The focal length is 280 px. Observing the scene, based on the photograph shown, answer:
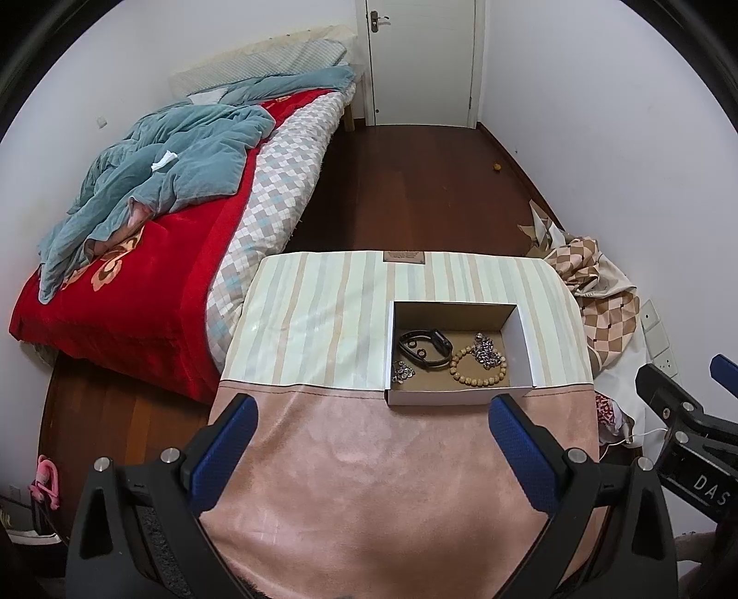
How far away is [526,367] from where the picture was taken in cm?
30.9

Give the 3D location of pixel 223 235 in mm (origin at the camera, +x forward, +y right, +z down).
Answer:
(490, -294, -154)

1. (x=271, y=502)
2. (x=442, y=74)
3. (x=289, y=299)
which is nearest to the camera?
(x=271, y=502)

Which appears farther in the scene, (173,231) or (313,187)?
(313,187)

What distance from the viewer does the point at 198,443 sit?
71mm

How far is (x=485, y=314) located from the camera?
1.189 ft

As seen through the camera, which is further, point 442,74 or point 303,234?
point 442,74

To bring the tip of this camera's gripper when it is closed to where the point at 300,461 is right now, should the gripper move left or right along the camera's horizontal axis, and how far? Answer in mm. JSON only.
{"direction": "left", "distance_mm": 89}

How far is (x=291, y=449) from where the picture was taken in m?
0.32

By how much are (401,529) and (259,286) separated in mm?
435

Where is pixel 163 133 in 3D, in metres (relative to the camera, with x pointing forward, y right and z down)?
(0.662, -0.761, -0.659)

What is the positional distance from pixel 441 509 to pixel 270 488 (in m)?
0.21

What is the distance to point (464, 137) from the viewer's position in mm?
1773

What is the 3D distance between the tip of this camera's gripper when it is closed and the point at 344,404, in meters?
0.24

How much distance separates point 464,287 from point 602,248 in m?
0.83

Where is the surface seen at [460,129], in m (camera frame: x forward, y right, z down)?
(1.878, 0.722, -1.507)

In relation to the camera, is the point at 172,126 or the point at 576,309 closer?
the point at 576,309

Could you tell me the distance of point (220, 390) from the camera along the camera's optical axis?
367mm

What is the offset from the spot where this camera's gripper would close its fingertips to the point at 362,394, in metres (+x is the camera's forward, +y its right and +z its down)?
(0.230, -0.012, 0.072)

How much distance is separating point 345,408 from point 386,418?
0.05m

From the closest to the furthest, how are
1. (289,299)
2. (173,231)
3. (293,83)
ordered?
(289,299) < (173,231) < (293,83)

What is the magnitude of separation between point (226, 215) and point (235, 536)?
585mm

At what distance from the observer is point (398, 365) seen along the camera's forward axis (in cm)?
37.9

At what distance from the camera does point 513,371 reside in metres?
0.34

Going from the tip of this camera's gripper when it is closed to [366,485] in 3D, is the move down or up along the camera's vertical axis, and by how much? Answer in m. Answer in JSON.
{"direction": "down", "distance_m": 0.173}

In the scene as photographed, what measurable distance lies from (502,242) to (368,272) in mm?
907

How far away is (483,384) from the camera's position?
0.35m
